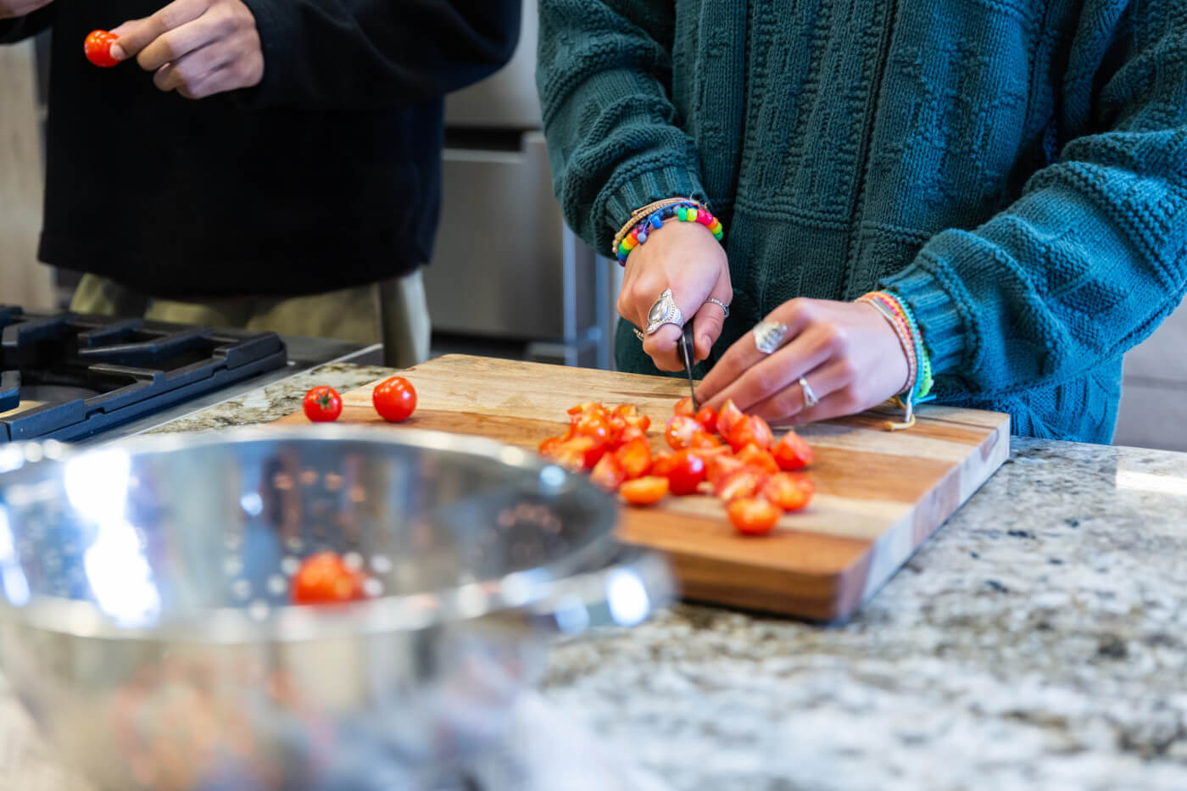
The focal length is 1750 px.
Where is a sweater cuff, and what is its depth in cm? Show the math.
Position in the image: (933, 317)
Edges: (907, 267), (961, 367)
Size in pixels = sqrt((961 - 907)**2 + (367 - 267)**2) = 114 px
True size ~ 6.3 cm
Depth = focal length * true size / size in pixels = 1750 * 6.3 / 114 = 96.7 cm
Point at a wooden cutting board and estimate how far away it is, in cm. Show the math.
Position in the image: (698, 527)
Edges: (282, 420), (941, 521)
Size in pixels = sqrt((941 - 282)**2 + (521 - 420)**2) = 667 px
True size ~ 34.3 cm
Depth = focal length * true size / size in pixels = 1750 * 34.3 / 667 = 90.0 cm
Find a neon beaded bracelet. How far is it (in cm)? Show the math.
Position in the image: (665, 215)
Edges: (615, 251), (711, 214)
Size in pixels = sqrt((711 - 615)**2 + (251 - 214)**2) = 103 px
True size ~ 6.5 cm
Depth = focal length * true size / size in pixels = 1750 * 6.5 / 103 = 110.4 cm
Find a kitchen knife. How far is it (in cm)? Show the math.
Position in the image: (688, 359)
Edges: (688, 320), (693, 411)
Size in pixels = sqrt((693 - 688)**2 + (411 - 320)**2) = 91 px
True size ~ 5.5 cm
Depth = focal length * true size / size in pixels = 1750 * 5.5 / 91 = 105.8 cm
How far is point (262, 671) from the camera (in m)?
0.623
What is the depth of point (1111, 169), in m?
0.977
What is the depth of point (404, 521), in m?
0.748
